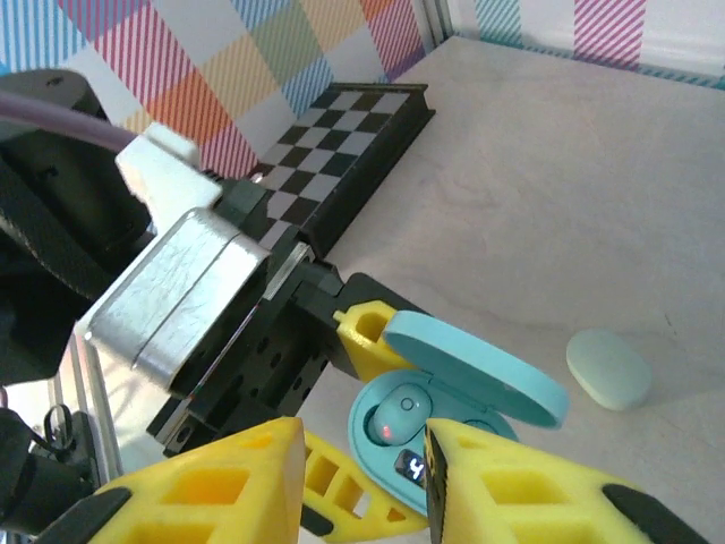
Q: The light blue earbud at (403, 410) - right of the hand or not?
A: Yes
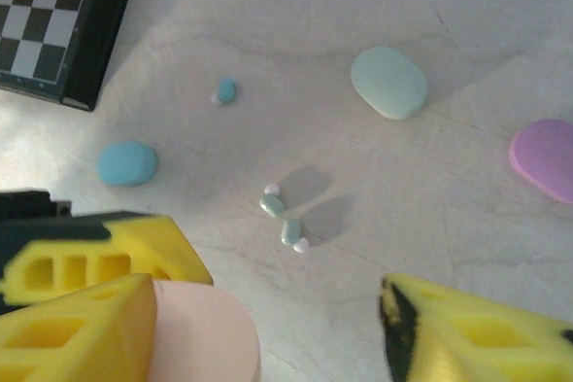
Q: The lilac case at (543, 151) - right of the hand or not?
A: Yes
